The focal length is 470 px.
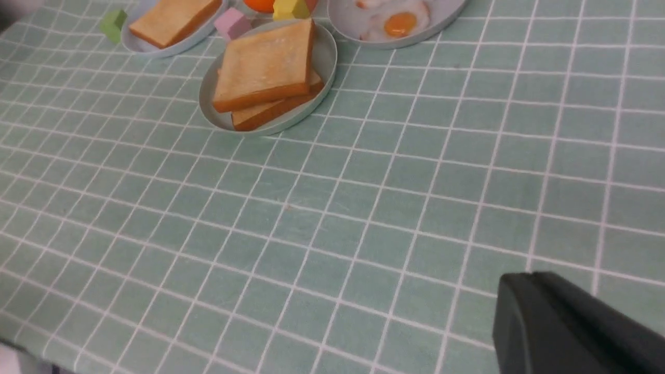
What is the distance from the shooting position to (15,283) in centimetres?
55.9

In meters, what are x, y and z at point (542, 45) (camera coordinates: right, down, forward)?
(0.211, -0.159, 0.500)

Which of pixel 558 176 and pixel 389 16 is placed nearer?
pixel 558 176

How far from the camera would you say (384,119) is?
51.4cm

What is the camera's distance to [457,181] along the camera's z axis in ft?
1.452

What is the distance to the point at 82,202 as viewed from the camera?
0.600 m

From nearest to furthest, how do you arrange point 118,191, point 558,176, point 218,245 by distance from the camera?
point 558,176
point 218,245
point 118,191

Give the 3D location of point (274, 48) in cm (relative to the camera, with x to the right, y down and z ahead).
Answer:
(-8.2, -17.6, 56.3)

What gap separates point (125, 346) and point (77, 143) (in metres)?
0.348

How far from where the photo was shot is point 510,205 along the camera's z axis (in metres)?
0.412

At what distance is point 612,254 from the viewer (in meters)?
0.364

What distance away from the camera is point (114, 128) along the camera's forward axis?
2.184 feet

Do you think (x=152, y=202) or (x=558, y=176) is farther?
(x=152, y=202)

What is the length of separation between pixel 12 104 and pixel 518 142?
809 mm

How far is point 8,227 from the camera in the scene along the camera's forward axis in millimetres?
621

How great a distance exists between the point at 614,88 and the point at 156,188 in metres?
0.504

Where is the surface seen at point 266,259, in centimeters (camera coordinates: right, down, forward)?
(-7.5, 6.3, 46.4)

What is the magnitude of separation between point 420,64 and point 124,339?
429 millimetres

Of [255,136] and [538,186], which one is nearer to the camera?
[538,186]

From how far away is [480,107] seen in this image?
48.1cm

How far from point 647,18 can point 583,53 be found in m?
0.074

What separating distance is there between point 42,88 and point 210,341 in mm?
610

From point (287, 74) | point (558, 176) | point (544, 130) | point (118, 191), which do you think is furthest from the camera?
point (118, 191)
